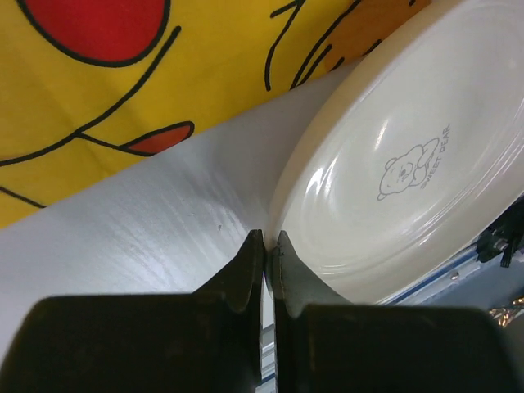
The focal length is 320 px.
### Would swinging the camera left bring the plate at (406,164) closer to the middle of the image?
no

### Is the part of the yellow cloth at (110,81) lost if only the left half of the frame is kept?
no

